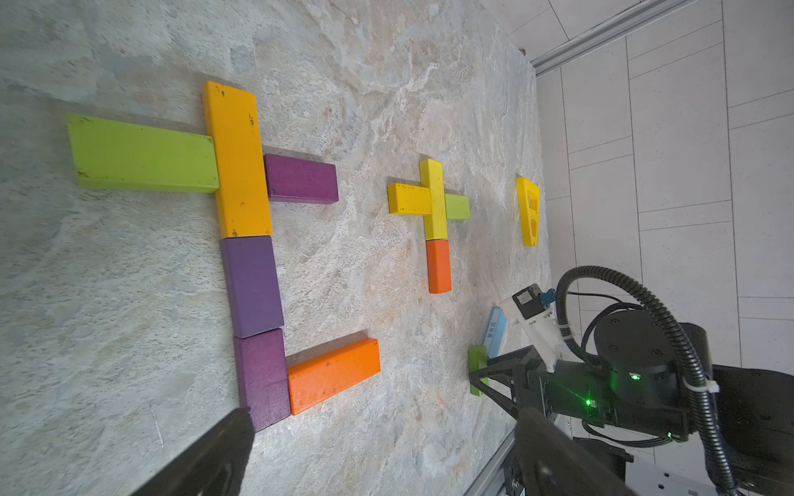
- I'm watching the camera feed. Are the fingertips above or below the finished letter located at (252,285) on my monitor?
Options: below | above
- below
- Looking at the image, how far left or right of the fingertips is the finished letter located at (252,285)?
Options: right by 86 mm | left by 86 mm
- left by 86 mm
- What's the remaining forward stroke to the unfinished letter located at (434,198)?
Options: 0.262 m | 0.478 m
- 0.262 m
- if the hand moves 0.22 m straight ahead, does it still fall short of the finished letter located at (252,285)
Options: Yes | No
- No
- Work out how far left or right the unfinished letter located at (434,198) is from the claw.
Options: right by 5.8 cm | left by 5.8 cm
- right by 5.8 cm
